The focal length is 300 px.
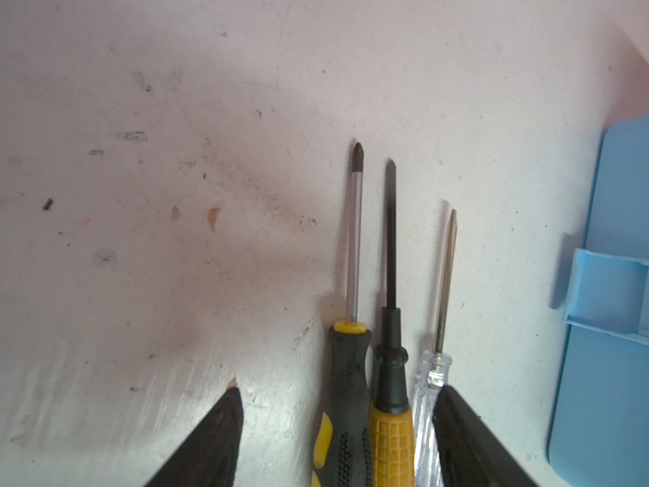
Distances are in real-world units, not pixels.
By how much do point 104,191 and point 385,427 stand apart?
0.140 metres

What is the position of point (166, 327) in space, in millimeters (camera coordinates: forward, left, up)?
(112, 56, -28)

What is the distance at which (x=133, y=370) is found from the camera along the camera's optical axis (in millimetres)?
109

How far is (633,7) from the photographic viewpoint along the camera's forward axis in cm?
23.3

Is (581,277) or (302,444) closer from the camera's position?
(302,444)

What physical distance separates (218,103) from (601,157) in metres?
0.273

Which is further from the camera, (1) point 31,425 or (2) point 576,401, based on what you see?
(2) point 576,401

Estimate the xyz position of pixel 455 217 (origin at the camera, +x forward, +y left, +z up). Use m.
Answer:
(0.162, -0.072, 0.013)

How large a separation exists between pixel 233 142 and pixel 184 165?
0.063 ft

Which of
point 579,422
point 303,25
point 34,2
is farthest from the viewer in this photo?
point 579,422

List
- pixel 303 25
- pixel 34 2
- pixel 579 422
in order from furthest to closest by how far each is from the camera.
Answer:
pixel 579 422, pixel 303 25, pixel 34 2

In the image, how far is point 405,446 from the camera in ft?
0.451

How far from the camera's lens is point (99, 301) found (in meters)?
0.104

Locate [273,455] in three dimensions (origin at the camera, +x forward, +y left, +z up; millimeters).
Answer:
(132, 21, -84)

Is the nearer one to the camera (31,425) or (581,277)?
(31,425)

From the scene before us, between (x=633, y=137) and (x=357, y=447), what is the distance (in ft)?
0.873

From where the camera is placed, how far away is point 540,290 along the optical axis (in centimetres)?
20.3

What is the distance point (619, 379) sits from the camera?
0.607 ft

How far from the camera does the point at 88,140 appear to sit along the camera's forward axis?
0.099 metres

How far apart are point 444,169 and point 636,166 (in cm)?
15.6

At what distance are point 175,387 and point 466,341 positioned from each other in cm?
15.1

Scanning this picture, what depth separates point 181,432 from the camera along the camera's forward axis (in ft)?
0.384

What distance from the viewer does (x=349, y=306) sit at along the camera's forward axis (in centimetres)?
13.7
